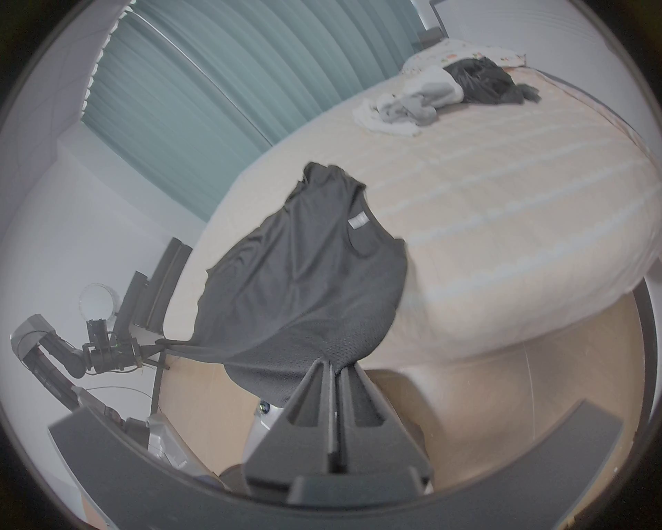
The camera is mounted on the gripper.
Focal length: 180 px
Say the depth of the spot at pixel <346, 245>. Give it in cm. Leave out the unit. 28.6
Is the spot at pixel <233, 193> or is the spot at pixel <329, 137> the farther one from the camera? spot at pixel <233, 193>
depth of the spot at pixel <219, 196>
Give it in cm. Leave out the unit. 205.2
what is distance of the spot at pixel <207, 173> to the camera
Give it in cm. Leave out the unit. 173.6
